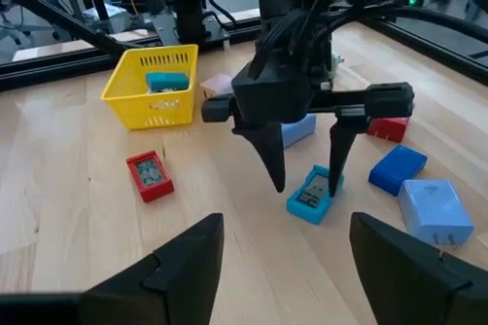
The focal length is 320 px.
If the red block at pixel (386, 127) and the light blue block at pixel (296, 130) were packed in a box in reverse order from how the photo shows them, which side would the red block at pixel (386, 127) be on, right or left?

left

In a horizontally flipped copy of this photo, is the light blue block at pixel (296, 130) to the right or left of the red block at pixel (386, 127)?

right

